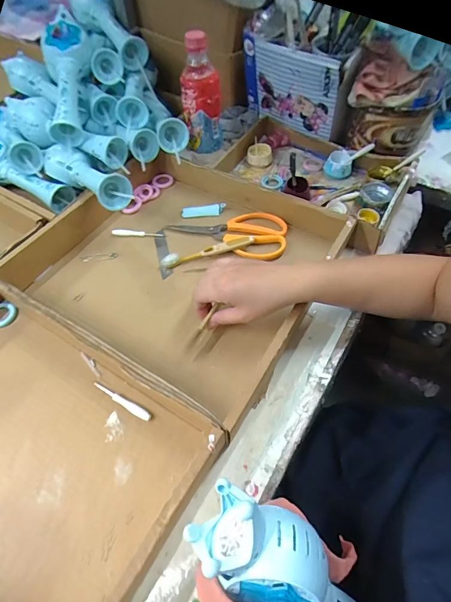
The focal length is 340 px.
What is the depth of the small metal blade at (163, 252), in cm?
52.1
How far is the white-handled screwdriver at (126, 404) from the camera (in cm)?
39.1
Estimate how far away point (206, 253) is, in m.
0.496
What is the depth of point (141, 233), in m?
0.537
